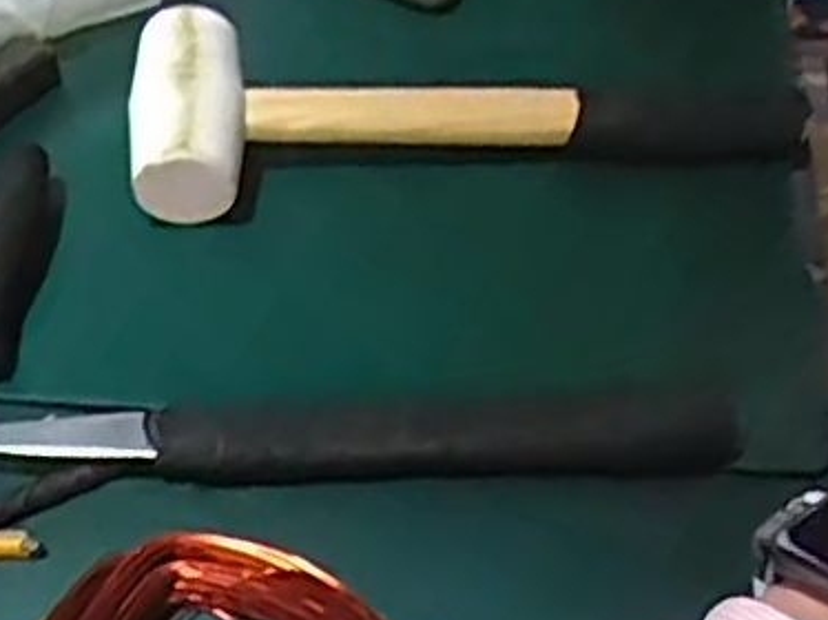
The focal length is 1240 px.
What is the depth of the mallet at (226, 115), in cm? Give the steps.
Edge pixels: (129, 110), (809, 110)
Real span ≈ 26.8 cm
Span in pixels = 809 − 129 = 680 px
Depth = focal length × real span / span in pixels = 1240 × 26.8 / 680 = 48.9 cm
